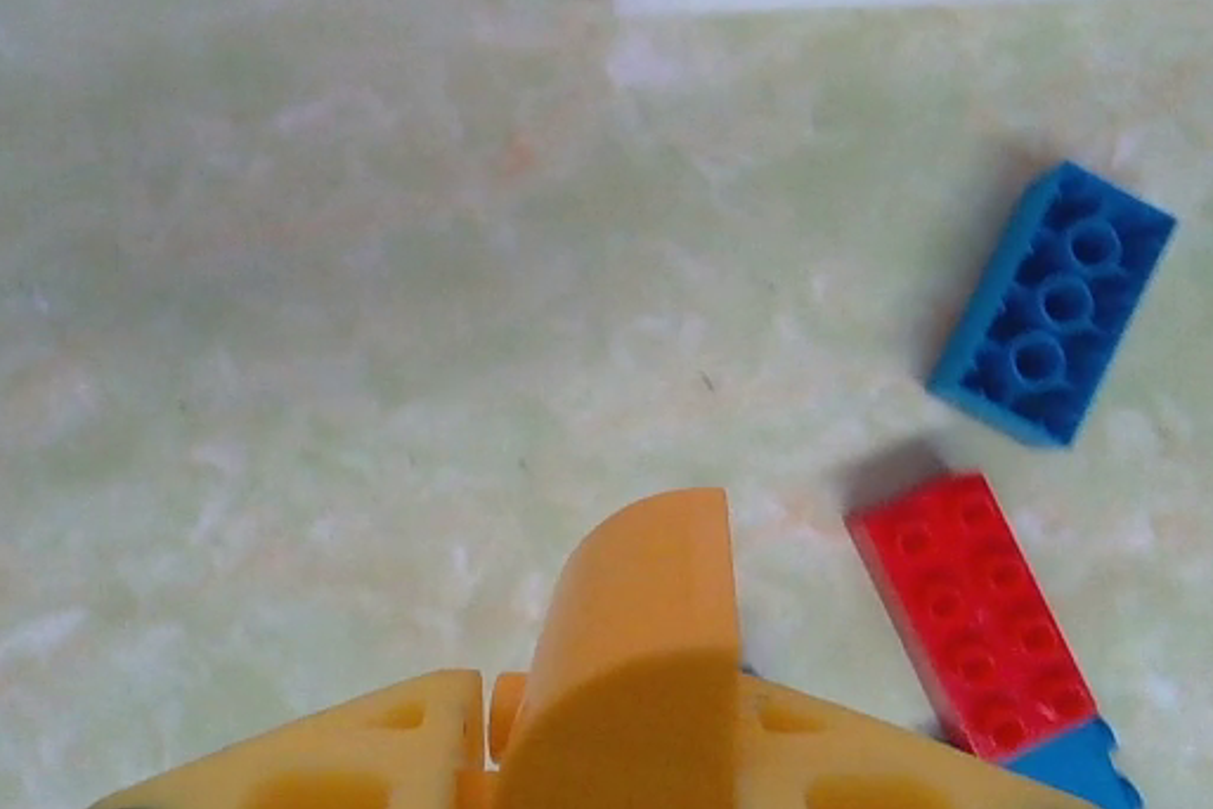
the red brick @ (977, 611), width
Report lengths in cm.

3.5 centimeters

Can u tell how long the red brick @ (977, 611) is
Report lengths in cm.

6.5 centimeters

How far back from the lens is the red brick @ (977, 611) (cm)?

22.1 centimeters

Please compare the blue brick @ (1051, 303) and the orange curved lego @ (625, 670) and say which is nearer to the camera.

The orange curved lego

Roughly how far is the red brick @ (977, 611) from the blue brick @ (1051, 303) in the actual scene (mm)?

78 millimeters

